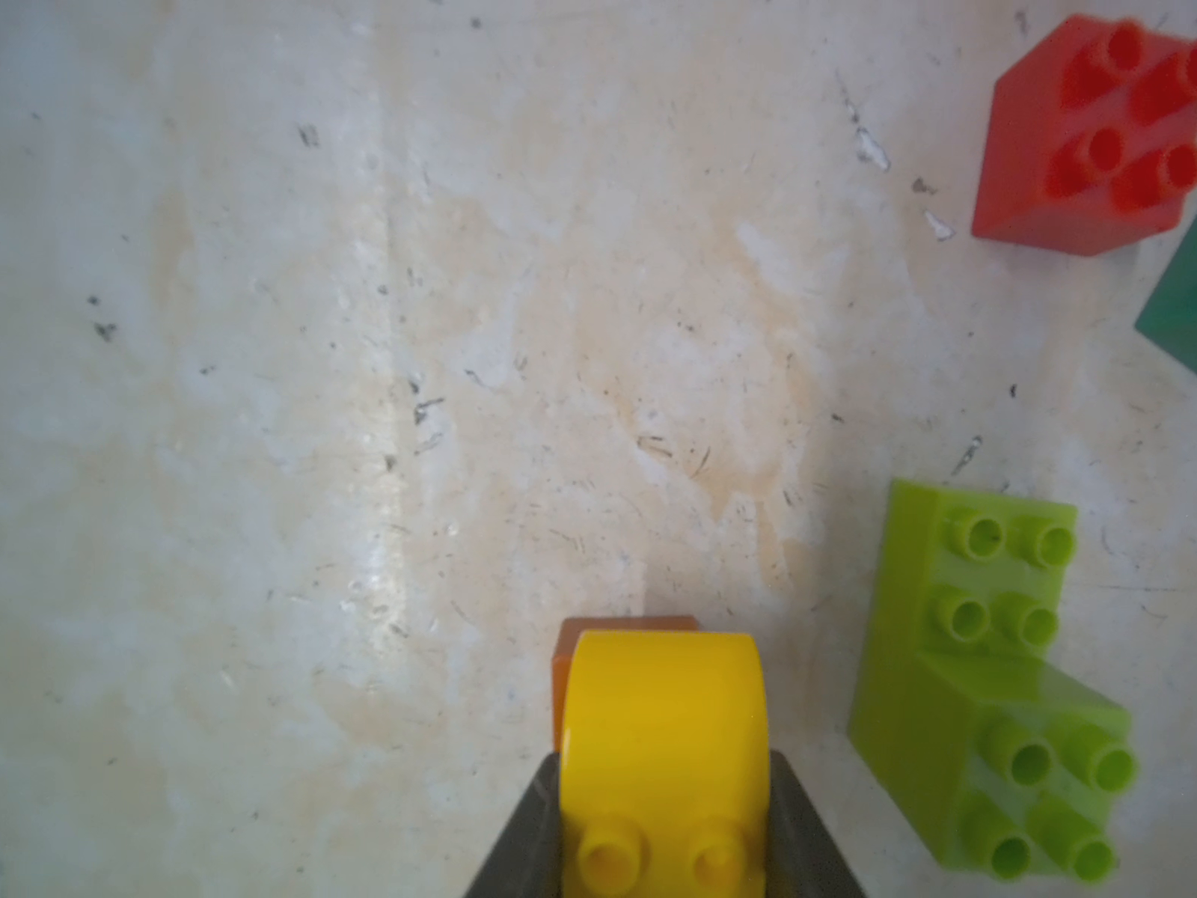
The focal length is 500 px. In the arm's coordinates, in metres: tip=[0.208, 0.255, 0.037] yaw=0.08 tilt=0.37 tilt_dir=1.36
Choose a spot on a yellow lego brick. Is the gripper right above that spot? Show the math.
Yellow lego brick: at (665, 718)
Where the gripper would land: (672, 764)
Gap right in the picture ~ -0.003 m
Gap up in the picture ~ 0.019 m
Picture right, in the arm's axes = (cos(yaw), sin(yaw)) = (cos(0.08), sin(0.08)) = (0.997, 0.080)
Picture up, in the arm's axes = (-sin(yaw), cos(yaw)) = (-0.080, 0.997)
Move = gap right * picture right + gap up * picture up = -0.003 * (0.997, 0.080) + 0.019 * (-0.080, 0.997) = (-0.005, 0.019) m
Target = tip + move = (0.208, 0.255) + (-0.005, 0.019) = (0.203, 0.274) m
Length of the move = sqrt((-0.005)**2 + 0.019**2) = 0.01965 m
Lined up (within 0.02 m)? 0.01965 < 0.02, so yes
